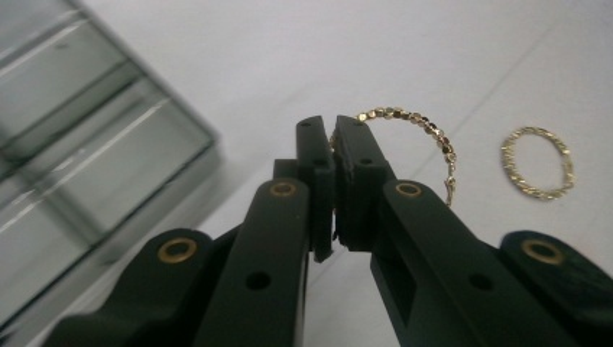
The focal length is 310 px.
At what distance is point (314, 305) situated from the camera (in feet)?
0.478

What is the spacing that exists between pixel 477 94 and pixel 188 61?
0.167 metres

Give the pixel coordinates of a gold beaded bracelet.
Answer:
(417, 126)

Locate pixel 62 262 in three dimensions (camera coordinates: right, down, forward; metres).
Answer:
(-0.106, 0.039, 0.135)

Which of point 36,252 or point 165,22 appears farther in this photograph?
point 165,22

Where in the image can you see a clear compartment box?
(80, 136)

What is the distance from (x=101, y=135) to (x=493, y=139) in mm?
209

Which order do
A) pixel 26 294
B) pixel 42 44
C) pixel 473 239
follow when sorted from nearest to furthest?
pixel 473 239 → pixel 26 294 → pixel 42 44

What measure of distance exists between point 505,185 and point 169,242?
178 millimetres

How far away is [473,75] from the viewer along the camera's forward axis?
190 millimetres

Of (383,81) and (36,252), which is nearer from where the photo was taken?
(36,252)

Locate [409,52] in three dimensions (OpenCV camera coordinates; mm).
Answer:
(62, -73, 188)

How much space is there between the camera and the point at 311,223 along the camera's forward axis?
8.5 centimetres

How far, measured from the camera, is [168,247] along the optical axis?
6.2 cm

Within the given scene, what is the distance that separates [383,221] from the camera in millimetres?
77

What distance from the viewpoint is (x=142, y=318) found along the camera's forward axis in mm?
47

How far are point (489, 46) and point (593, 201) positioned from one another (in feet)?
0.361

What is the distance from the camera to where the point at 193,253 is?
0.061m

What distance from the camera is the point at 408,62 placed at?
0.186m
